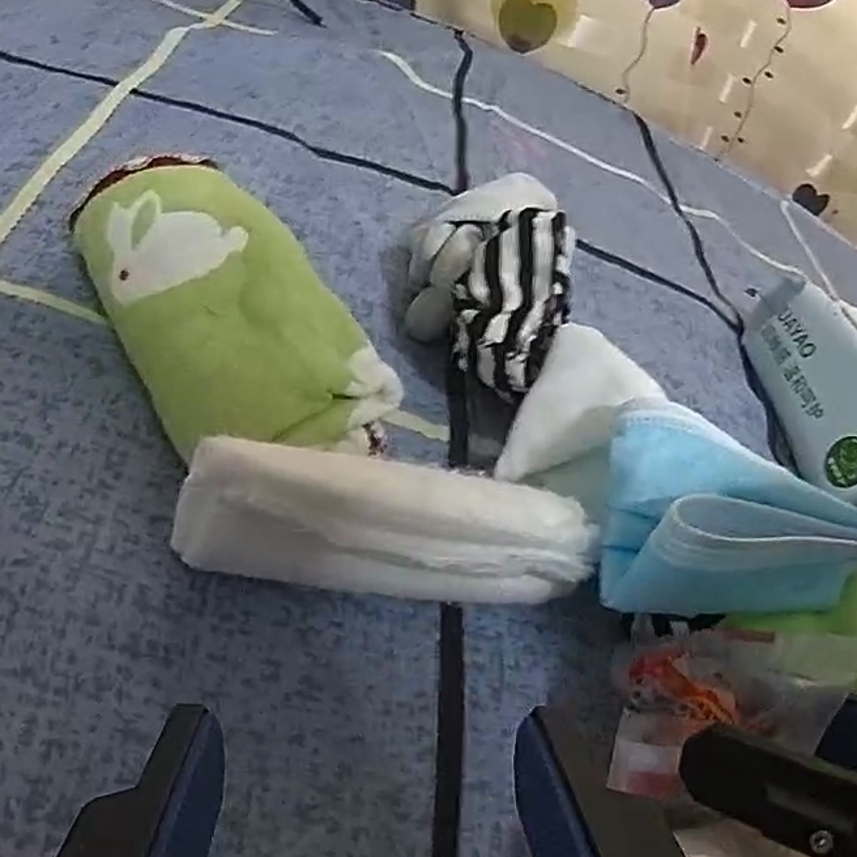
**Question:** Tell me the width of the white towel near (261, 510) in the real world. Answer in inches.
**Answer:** 1.2 inches

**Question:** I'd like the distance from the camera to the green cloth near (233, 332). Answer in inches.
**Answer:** 7.9 inches

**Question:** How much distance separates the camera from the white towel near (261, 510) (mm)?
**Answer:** 164 millimeters

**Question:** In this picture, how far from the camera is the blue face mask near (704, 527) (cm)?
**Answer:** 17.5 centimeters

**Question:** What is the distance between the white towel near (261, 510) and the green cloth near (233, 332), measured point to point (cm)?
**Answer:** 6.0 centimeters

